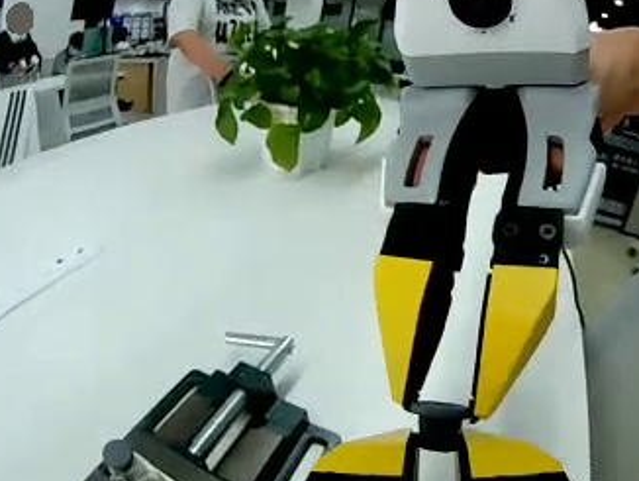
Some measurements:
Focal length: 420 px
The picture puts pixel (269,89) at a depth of 27.8 in.
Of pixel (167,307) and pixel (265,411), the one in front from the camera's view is pixel (265,411).
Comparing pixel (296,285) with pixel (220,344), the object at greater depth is pixel (296,285).
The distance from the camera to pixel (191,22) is 53.9 in.
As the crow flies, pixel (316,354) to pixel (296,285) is 4.4 in.
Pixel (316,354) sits 14.3 in from the camera.
